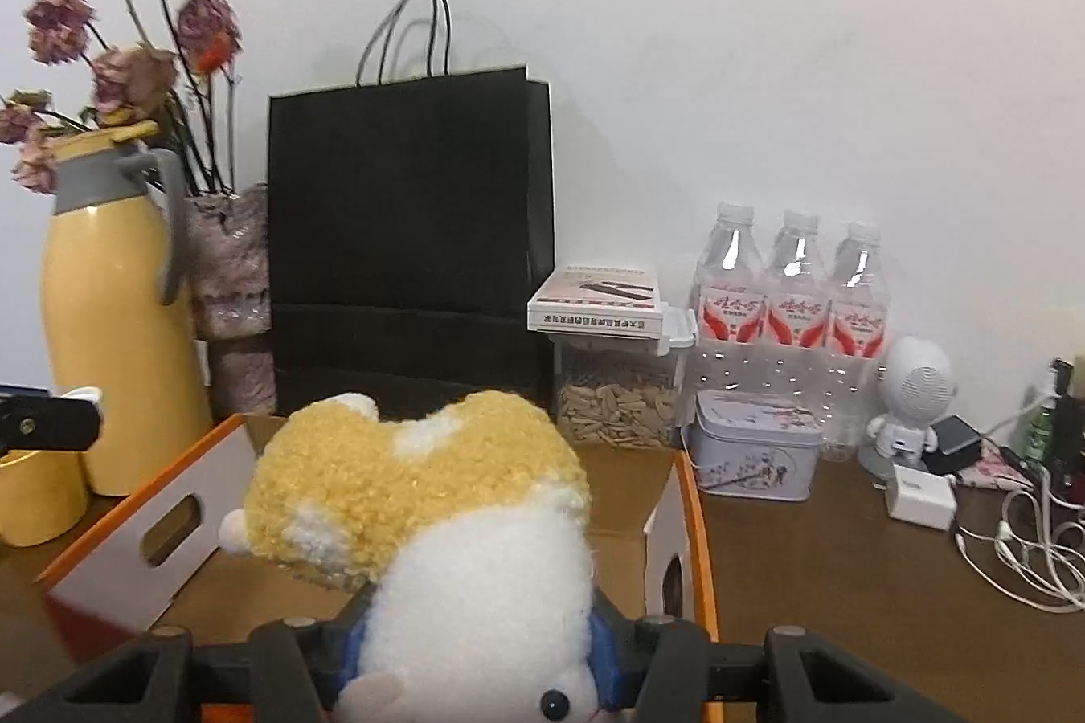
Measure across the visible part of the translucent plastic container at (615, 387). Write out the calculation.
Real size ≈ 10.2 cm
Edge pixels: (557, 385), (684, 374)
Size in the image = √((684 − 557)² + (385 − 374)²) = 127 px
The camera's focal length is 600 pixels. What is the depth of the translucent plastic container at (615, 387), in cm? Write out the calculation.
Depth = focal length × real size ÷ size in the image = 600 × 10.2 ÷ 127 = 48.2 cm
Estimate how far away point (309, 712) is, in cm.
6.7
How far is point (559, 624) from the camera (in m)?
0.10
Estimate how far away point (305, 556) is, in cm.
13.0
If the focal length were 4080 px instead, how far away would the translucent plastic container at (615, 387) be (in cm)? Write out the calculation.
Depth = focal length × real size ÷ size in the image = 4080 × 10.2 ÷ 127 = 327.7 cm
